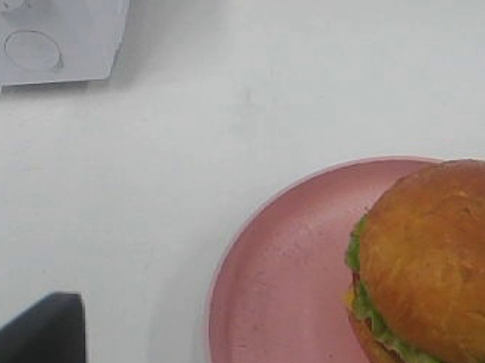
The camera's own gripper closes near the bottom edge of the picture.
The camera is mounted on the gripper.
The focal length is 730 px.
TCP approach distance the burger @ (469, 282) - 6.6 in
